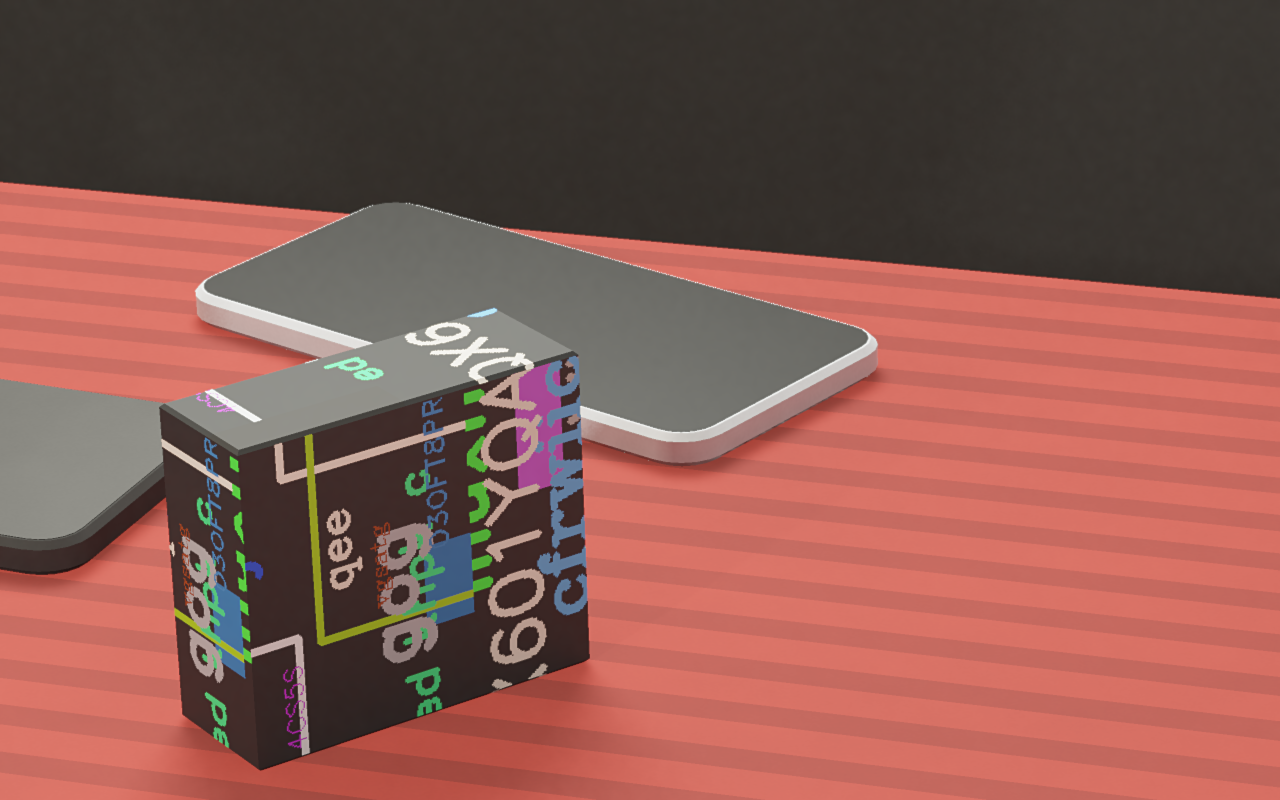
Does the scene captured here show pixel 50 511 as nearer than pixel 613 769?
No

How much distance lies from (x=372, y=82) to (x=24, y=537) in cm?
57.8

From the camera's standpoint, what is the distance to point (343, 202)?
161.4 cm

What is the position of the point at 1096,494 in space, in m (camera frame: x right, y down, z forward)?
(0.099, 0.021, 1.056)

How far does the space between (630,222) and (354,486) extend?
0.651 m

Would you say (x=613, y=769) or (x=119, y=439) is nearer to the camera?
(x=613, y=769)

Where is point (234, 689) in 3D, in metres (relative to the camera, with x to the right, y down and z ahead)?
(-0.079, 0.056, 0.948)

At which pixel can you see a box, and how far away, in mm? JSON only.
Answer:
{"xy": [376, 535], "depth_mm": 946}

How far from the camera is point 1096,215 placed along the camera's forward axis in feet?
5.028

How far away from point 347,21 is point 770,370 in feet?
1.686

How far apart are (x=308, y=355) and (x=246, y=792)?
0.216m

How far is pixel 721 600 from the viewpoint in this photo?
101.3cm

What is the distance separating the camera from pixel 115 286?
3.883 ft

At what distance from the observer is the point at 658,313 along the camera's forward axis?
3.727ft

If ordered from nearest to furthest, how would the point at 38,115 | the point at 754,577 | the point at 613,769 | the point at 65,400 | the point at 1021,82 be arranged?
the point at 613,769, the point at 754,577, the point at 65,400, the point at 1021,82, the point at 38,115

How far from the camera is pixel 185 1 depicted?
160.3 centimetres

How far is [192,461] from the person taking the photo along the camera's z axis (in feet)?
3.077

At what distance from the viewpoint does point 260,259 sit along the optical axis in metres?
1.175
